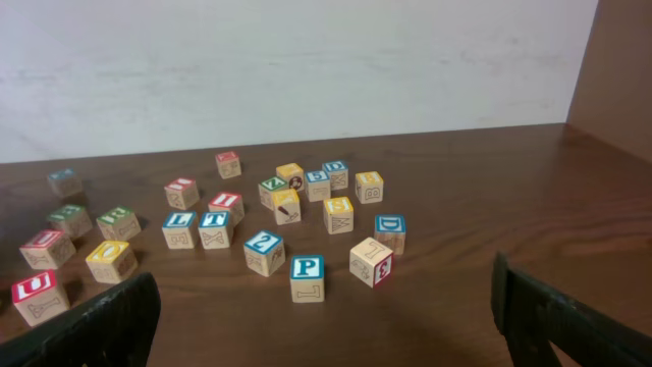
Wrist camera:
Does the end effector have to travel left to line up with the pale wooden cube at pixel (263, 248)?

yes

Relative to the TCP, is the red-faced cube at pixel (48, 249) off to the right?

no

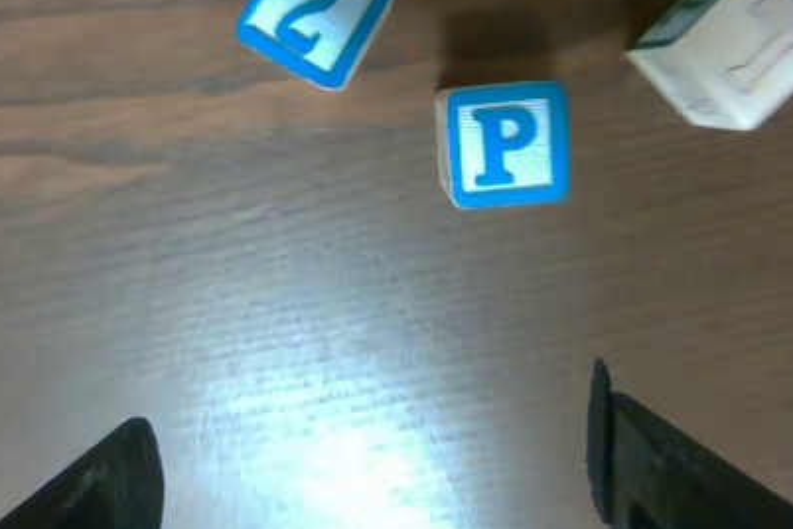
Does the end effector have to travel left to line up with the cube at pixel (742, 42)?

no

